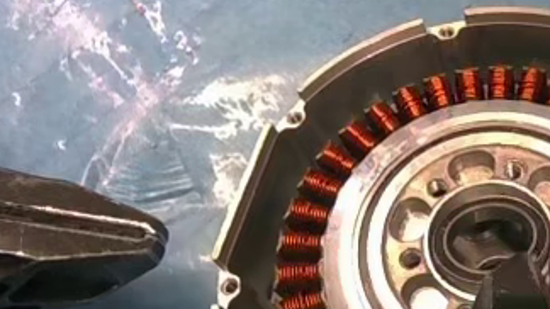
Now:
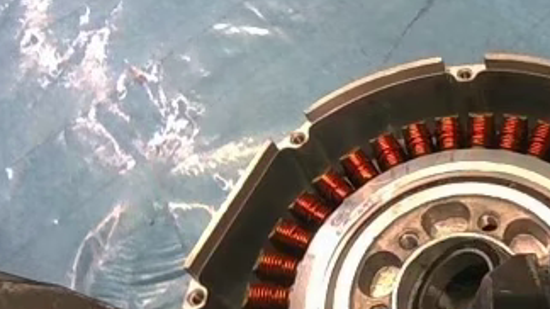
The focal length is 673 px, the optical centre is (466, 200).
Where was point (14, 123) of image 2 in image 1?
[18, 51]
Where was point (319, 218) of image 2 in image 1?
moved
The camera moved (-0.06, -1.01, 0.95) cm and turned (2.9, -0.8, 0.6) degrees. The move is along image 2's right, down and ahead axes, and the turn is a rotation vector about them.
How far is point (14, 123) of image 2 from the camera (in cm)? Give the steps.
Same point in image 1: (18, 51)
Lens distortion: too large to triangulate
Estimated depth ≈ 18.4 cm
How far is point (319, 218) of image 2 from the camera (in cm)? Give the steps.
Same point in image 1: it moved, so can't triangulate
Estimated depth ≈ 12.3 cm
